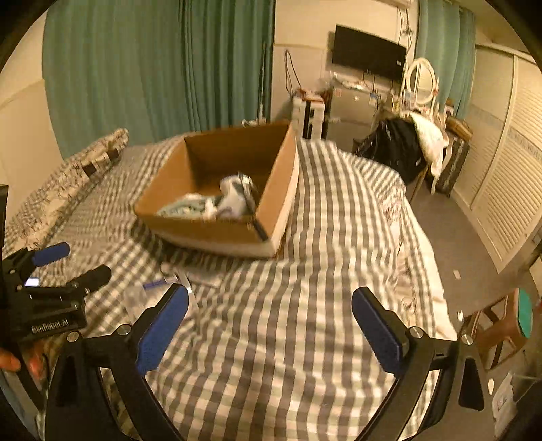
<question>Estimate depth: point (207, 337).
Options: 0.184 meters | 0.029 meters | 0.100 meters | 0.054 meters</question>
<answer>0.184 meters</answer>
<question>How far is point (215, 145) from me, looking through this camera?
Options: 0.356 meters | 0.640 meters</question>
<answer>0.356 meters</answer>
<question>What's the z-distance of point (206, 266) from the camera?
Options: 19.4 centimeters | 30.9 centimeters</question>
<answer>30.9 centimeters</answer>
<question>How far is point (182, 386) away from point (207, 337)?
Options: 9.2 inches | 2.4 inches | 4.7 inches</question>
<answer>2.4 inches</answer>
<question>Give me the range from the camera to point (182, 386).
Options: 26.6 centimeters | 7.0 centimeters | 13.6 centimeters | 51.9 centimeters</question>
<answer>13.6 centimeters</answer>
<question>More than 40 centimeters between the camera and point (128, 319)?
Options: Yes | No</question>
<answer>No</answer>
